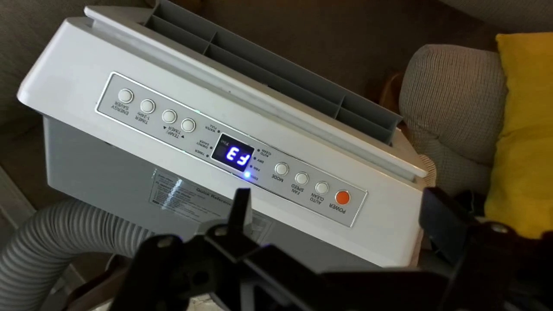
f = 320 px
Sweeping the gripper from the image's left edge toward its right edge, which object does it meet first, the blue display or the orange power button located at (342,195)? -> the blue display
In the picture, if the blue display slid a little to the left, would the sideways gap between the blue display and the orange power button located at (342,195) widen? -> yes
